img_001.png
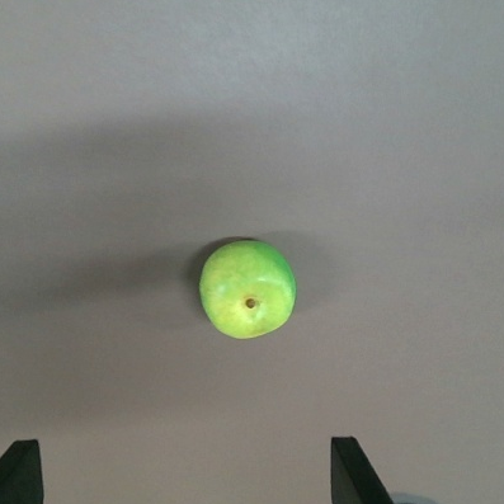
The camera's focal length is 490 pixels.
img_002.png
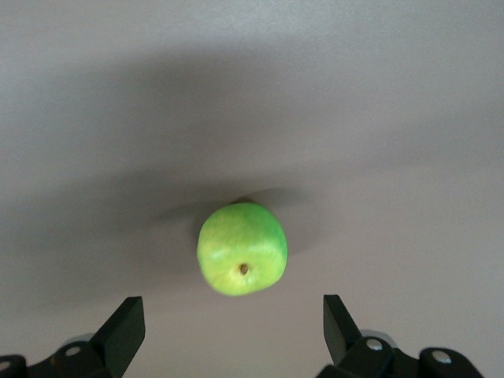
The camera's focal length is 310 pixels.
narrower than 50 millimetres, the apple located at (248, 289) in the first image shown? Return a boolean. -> false
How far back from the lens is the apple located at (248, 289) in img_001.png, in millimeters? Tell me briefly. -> Depth: 399 millimetres.
